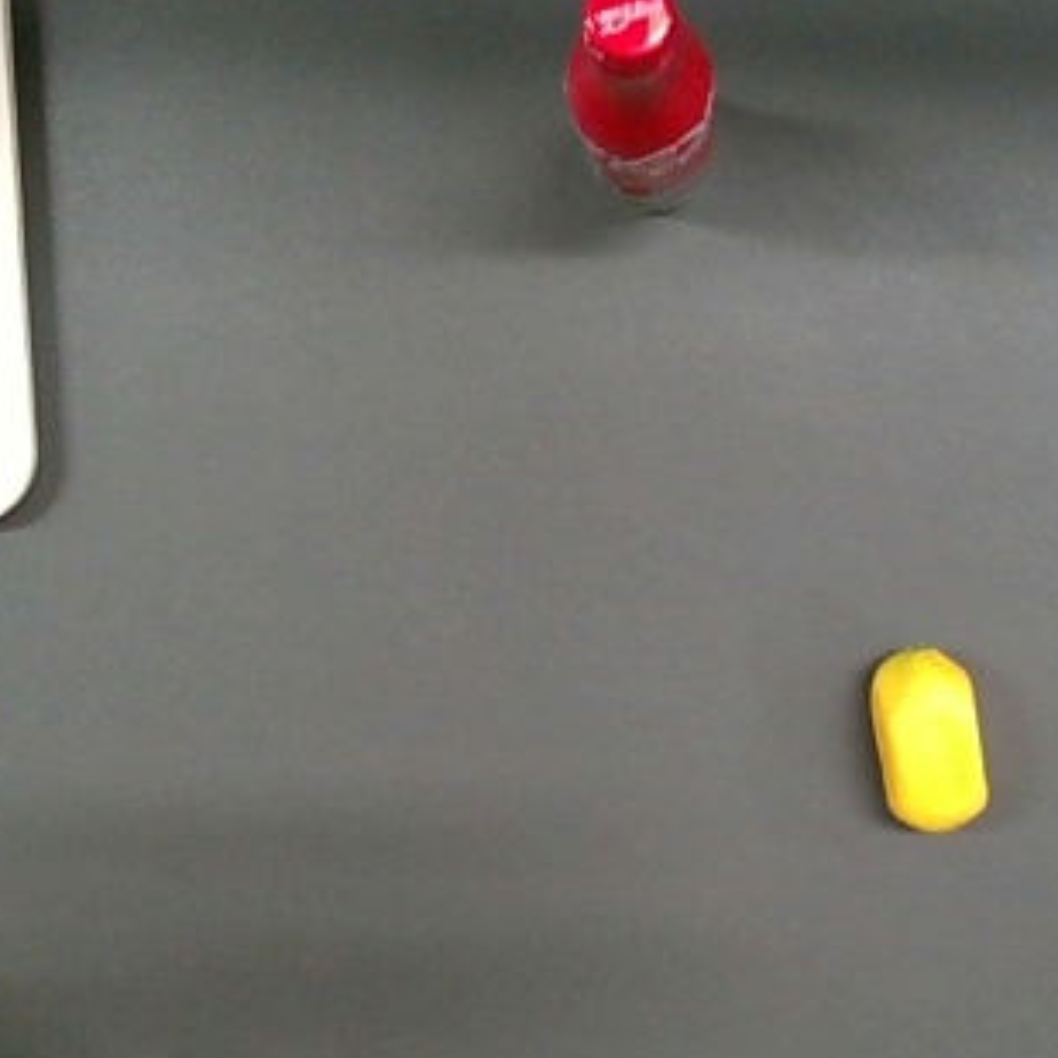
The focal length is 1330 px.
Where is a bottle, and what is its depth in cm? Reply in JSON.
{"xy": [637, 77], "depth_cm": 40.1}
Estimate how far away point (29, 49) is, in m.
0.558
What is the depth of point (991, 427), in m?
0.583
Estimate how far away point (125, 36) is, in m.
0.557
